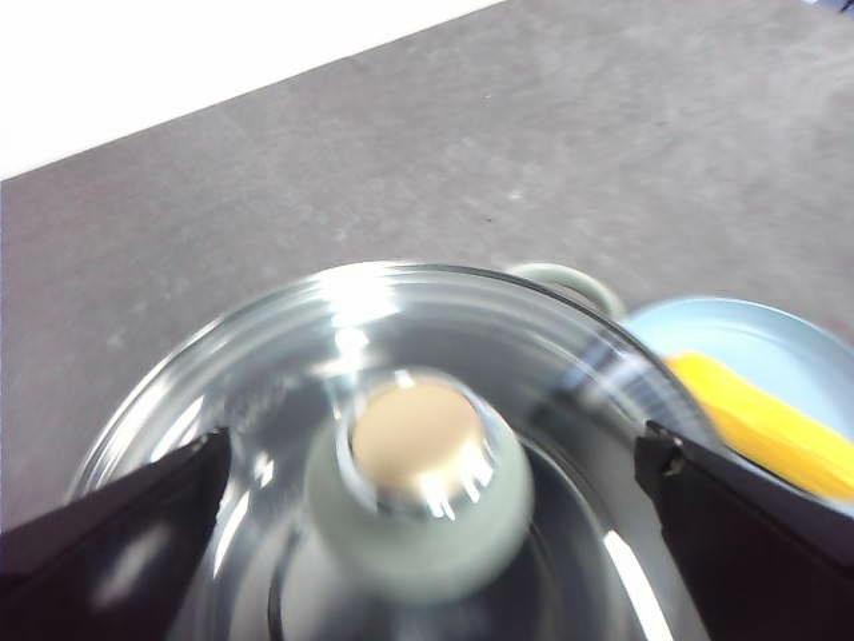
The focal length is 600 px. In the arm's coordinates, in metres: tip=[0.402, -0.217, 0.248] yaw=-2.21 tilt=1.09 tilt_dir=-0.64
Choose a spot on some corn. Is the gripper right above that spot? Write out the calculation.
Corn: pixel (763, 428)
Where the gripper would land: (437, 549)
Offset right in the picture ~ 0.192 m
Offset up in the picture ~ 0.124 m
Picture right, in the arm's axes = (cos(yaw), sin(yaw)) = (cos(-2.21), sin(-2.21)) = (-0.597, -0.803)
Picture up, in the arm's axes = (-sin(yaw), cos(yaw)) = (0.803, -0.597)
Move = offset right * picture right + offset up * picture up = 0.192 * (-0.597, -0.803) + 0.124 * (0.803, -0.597) = (-0.015, -0.228) m
Goal = tip + move = (0.402, -0.217) + (-0.015, -0.228) = (0.387, -0.445) m
Length of the move = sqrt((-0.015)**2 + (-0.228)**2) = 0.228 m
Lined up (within 0.02 m)? 0.228 >= 0.02, so no
